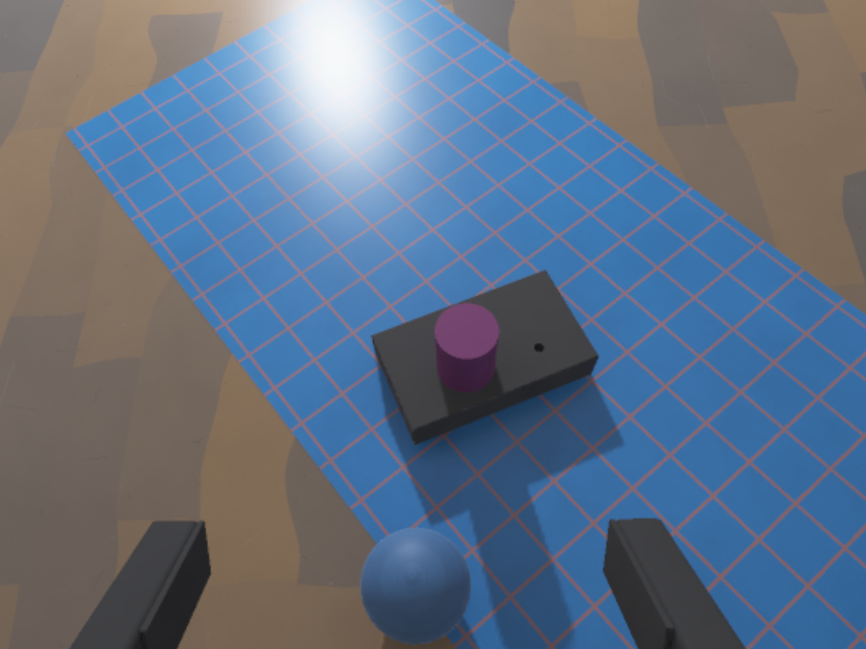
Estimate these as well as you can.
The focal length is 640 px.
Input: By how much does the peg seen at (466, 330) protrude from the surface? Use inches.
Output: 1.3
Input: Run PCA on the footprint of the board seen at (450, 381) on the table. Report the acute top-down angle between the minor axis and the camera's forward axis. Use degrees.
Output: 23
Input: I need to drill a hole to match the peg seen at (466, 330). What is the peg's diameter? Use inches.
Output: 1.0
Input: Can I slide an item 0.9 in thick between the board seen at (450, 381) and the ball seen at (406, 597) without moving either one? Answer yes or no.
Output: Yes
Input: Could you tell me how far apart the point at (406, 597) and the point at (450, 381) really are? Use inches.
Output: 3.7
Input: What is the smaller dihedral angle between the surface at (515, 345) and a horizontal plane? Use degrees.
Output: 0
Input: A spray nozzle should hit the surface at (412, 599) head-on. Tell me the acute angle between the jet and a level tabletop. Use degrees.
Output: 69
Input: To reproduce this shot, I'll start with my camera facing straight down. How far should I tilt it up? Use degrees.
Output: 30
